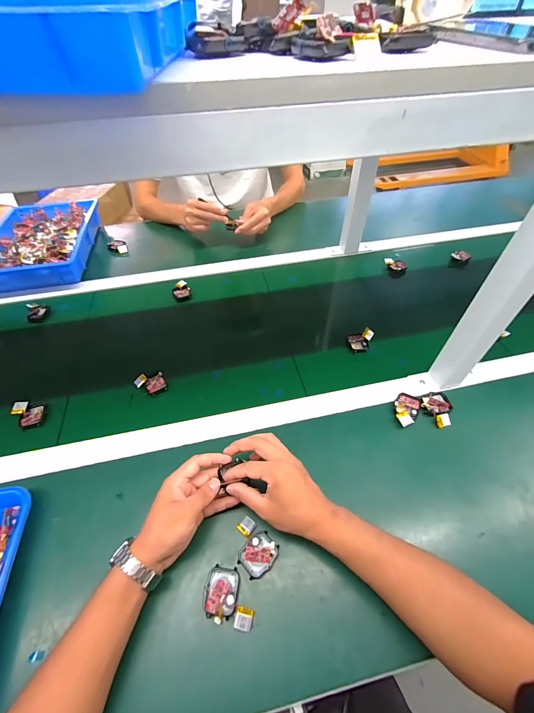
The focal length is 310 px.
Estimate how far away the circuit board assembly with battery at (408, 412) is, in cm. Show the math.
Edges: (403, 392), (403, 427)
Actual span ≈ 5.7 cm
Span in pixels = 427 − 392 = 35 px
Distance = focal length × actual span / span in pixels = 310 × 5.7 / 35 = 50.5 cm
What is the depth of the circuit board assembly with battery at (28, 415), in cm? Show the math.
Edges: (10, 413), (46, 413)
Actual span ≈ 6.2 cm
Span in pixels = 46 − 10 = 36 px
Distance = focal length × actual span / span in pixels = 310 × 6.2 / 36 = 53.4 cm
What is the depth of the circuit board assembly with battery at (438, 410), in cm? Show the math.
Edges: (426, 394), (450, 425)
Actual span ≈ 6.4 cm
Span in pixels = √((450 − 426)² + (425 − 394)²) = 39 px
Distance = focal length × actual span / span in pixels = 310 × 6.4 / 39 = 50.9 cm
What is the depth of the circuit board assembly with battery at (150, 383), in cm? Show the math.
Edges: (133, 383), (167, 383)
Actual span ≈ 6.0 cm
Span in pixels = 167 − 133 = 34 px
Distance = focal length × actual span / span in pixels = 310 × 6.0 / 34 = 54.7 cm
